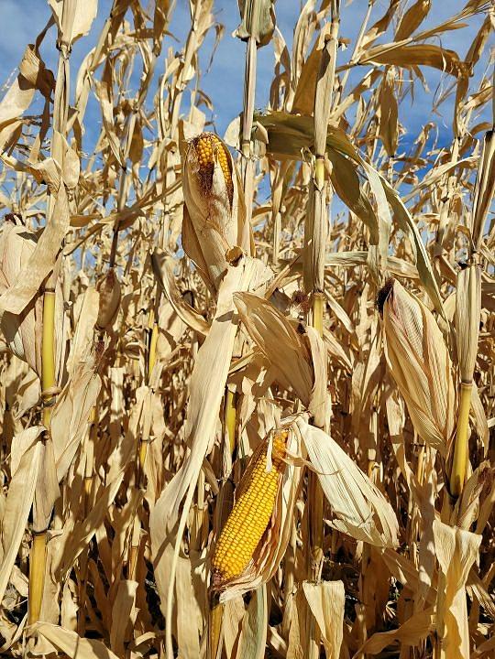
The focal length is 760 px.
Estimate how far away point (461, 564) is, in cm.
90.9
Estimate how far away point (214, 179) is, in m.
0.89
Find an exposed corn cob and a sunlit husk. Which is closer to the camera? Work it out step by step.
Exposed corn cob: at (248, 517), depth ~ 83.0 cm
Sunlit husk: at (420, 364), depth ~ 95.7 cm
Depths: 83.0 < 95.7
Answer: exposed corn cob
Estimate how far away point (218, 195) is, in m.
0.90
